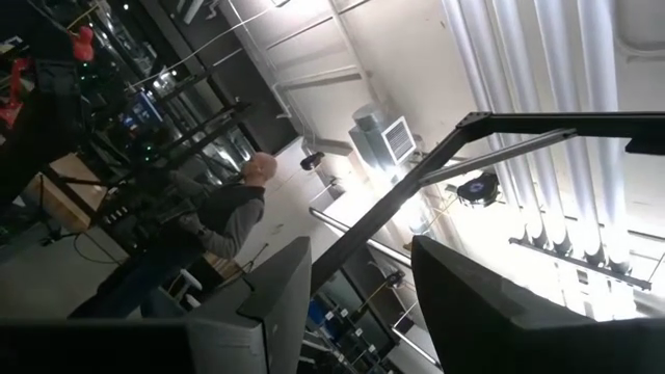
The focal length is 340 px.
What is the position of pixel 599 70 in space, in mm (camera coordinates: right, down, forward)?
(979, -445, 1231)

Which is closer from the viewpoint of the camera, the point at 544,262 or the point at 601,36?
the point at 601,36

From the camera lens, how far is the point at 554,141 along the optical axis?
0.62m

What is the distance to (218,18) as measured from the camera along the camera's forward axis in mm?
4542

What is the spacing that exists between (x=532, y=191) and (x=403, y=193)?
1.61m

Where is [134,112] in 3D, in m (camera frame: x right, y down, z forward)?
(-1.887, -0.731, 3.150)

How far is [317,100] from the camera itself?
434.8cm

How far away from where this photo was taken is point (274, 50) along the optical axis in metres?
4.29

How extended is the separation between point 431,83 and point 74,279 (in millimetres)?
3364

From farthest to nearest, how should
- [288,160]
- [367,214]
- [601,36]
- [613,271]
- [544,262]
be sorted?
[288,160]
[544,262]
[613,271]
[601,36]
[367,214]

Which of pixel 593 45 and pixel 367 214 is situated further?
pixel 593 45

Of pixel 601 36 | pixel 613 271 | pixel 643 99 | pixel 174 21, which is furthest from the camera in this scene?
pixel 174 21

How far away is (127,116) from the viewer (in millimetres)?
3120

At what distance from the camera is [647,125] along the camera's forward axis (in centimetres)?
49.8

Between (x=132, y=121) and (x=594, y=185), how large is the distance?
11.756 ft

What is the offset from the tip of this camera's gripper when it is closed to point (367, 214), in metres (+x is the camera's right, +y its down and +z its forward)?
(0.056, 0.030, 0.578)

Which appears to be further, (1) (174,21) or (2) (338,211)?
(2) (338,211)

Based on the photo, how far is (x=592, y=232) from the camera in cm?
179.6

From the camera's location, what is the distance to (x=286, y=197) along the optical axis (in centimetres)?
530.5

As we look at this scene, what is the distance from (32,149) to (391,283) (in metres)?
5.59

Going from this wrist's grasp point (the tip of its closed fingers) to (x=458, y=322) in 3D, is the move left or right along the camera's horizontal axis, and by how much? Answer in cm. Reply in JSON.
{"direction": "right", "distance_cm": 1.8}

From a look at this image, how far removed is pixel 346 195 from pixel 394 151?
2487 mm

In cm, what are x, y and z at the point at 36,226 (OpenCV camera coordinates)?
(-201.1, 24.8, 224.8)

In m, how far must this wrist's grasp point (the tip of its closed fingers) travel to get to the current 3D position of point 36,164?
0.50

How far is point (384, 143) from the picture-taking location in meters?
3.07

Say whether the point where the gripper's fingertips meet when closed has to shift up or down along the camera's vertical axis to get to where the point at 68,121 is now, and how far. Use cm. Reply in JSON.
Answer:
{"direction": "up", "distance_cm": 10.3}

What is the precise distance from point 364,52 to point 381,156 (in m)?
0.97
